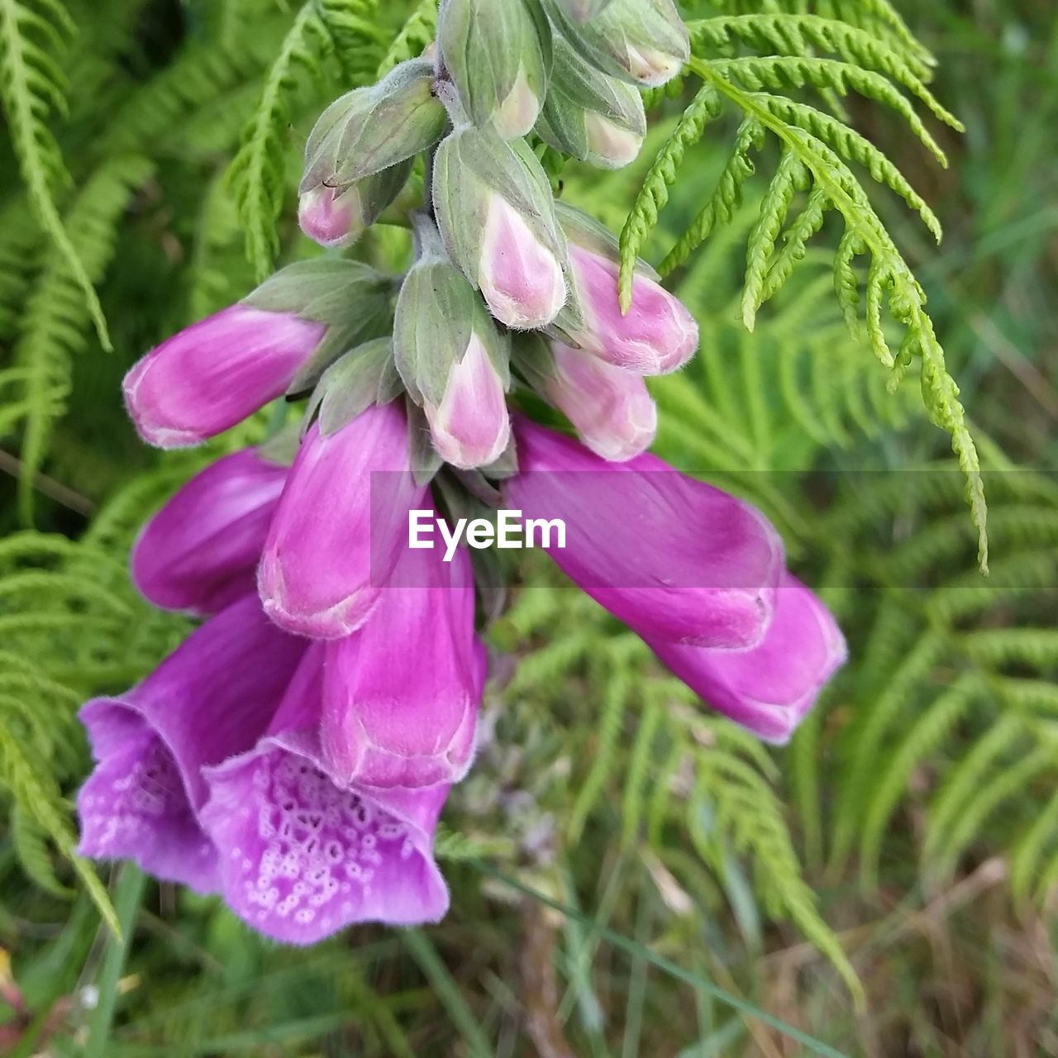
Question: What's the additional depth of the drooping flower bell near (317, 831) compared with the leafy foliage near (819, 178)?
A: 3.2 cm B: 5.9 cm C: 10.9 cm
Answer: A

Question: State how much farther from the camera the green fern frond near (67, 309) is than the pink bud near (340, 526).
A: 19.9 cm B: 13.2 cm C: 8.7 cm
Answer: C

Question: Kindly provide the distance between the green fern frond near (67, 309) and the drooping flower bell near (317, 831).
A: 11.7 cm B: 6.4 cm
Answer: A

